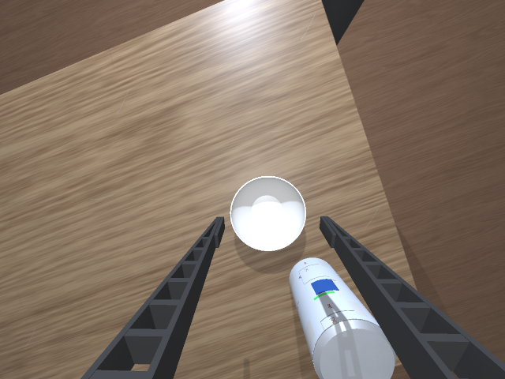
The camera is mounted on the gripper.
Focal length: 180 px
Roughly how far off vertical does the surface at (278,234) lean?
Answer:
Roughly 53 deg
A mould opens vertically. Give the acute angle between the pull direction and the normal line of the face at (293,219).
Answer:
Roughly 39 deg
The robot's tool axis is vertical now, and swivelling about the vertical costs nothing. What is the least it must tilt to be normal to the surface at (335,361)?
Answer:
Roughly 0 deg
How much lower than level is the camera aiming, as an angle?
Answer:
Roughly 86 deg
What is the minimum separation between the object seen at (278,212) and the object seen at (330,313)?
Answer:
Roughly 3.7 centimetres
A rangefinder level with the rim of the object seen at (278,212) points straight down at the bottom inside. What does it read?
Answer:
Roughly 2.4 centimetres
